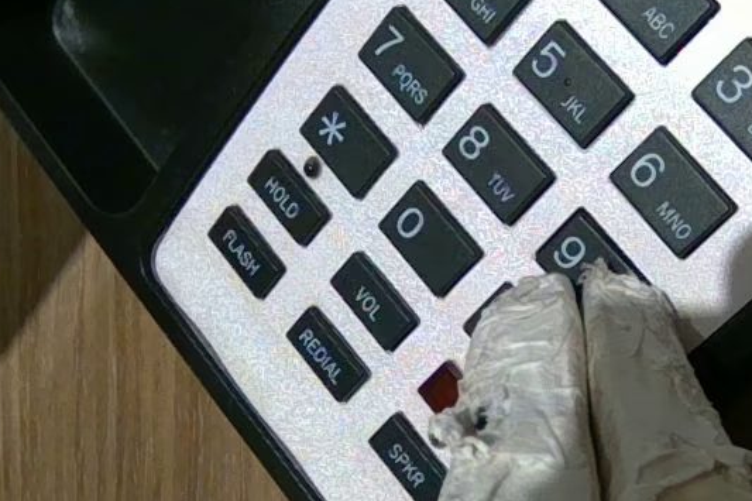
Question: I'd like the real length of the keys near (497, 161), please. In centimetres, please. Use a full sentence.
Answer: The maximum extent of the keys near (497, 161) is roughly 1.4 centimetres.

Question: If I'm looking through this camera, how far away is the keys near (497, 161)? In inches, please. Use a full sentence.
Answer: The estimated depth of the keys near (497, 161) from the camera is 4.9 inches.

